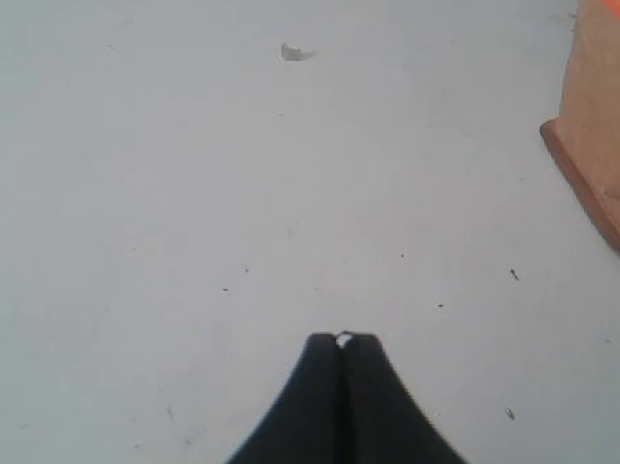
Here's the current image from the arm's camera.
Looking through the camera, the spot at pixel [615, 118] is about 30.1 centimetres away.
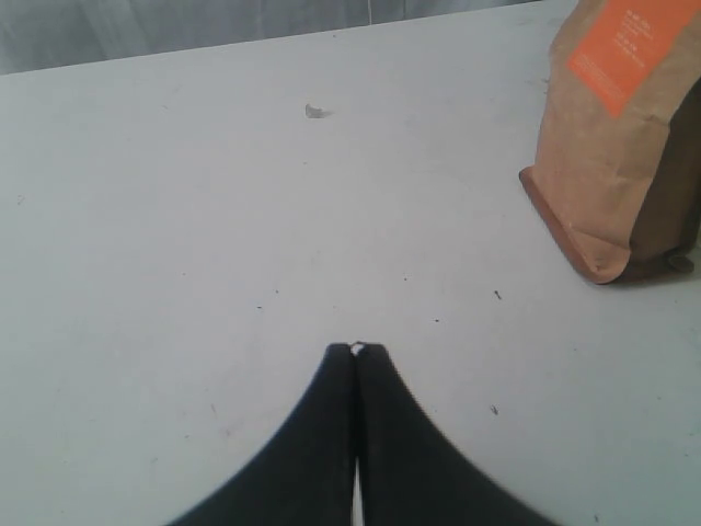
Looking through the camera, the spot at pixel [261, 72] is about 60.6 centimetres away.
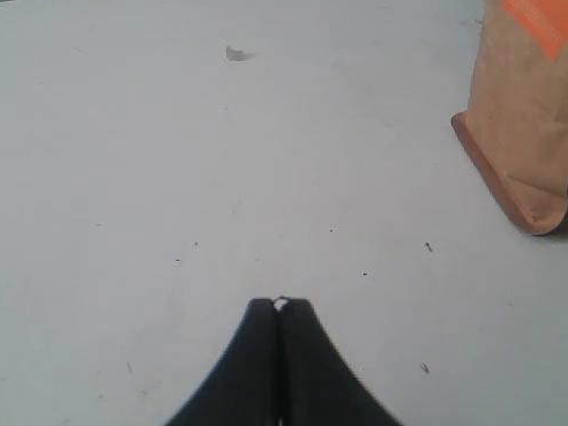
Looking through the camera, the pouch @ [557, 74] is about 27.3 centimetres away.
